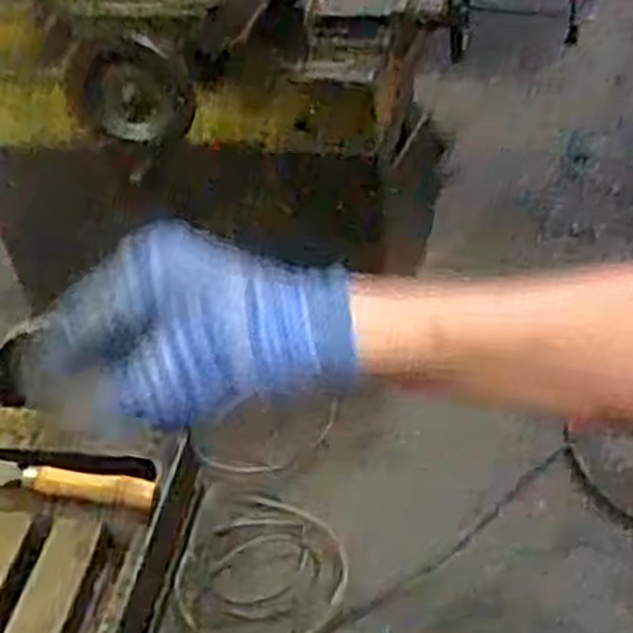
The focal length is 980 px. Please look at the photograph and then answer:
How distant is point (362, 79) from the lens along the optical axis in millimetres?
1665

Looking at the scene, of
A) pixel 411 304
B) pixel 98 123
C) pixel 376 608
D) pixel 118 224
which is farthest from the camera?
pixel 118 224

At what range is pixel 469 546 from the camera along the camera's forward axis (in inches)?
61.85

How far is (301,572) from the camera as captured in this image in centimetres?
154.5

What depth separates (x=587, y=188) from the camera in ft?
7.503

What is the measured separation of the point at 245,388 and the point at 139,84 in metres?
0.912

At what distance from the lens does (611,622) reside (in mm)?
1502

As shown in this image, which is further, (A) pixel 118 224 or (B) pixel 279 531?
(A) pixel 118 224

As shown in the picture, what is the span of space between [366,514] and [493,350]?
1.186 meters

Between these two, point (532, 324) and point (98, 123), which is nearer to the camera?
point (532, 324)

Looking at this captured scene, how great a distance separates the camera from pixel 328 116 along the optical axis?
5.390 feet

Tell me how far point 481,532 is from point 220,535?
421 mm

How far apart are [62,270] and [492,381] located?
6.006 feet

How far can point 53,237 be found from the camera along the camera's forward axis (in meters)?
2.091

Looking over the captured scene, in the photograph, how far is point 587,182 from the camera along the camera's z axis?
2.287 meters

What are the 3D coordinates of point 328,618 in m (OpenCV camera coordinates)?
(0.020, 0.478, 1.532)

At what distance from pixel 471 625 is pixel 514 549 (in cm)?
14.0

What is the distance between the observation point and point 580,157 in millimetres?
2270

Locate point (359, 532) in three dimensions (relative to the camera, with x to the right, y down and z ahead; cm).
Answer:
(7.0, 35.0, 156.8)

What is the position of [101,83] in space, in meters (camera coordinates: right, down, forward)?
(-0.263, -0.285, 1.221)

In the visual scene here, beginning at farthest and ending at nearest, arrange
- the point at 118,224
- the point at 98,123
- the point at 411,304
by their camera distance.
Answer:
1. the point at 118,224
2. the point at 98,123
3. the point at 411,304

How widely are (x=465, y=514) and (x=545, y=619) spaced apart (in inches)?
8.01

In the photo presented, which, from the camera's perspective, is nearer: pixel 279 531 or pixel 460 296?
pixel 460 296
